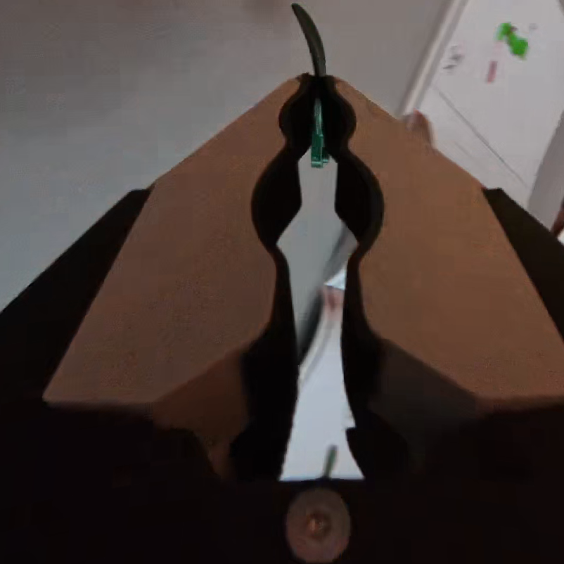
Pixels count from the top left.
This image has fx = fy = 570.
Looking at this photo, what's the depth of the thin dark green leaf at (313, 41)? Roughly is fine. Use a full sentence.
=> Along the camera's viewing axis, the thin dark green leaf at (313, 41) is 14 centimetres out.
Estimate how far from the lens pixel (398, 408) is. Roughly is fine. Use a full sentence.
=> In camera coordinates, pixel (398, 408) has a depth of 8 centimetres.
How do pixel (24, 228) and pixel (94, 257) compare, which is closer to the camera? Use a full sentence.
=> Of pixel (24, 228) and pixel (94, 257), nearest the camera position is pixel (94, 257).
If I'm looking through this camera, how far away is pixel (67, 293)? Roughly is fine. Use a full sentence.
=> Pixel (67, 293) appears at a camera distance of 8 centimetres.
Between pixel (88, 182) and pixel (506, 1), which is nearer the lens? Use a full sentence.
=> From the camera's viewpoint, the closer of pixel (506, 1) and pixel (88, 182) is pixel (88, 182).
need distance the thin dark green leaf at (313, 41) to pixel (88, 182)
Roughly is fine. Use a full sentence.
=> Between the thin dark green leaf at (313, 41) and pixel (88, 182), the distance is 7 centimetres.
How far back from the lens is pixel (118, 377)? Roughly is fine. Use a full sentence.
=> The z-distance from the camera to pixel (118, 377) is 7 centimetres.
